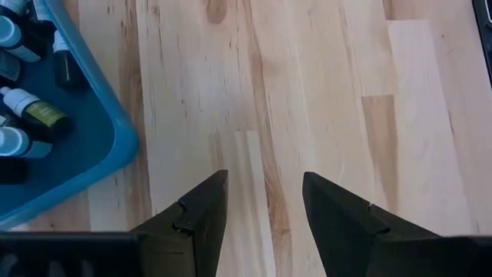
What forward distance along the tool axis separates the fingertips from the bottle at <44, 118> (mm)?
About 67 millimeters.

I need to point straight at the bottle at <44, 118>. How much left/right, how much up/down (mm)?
Left by 149 millimeters, up by 12 millimeters.

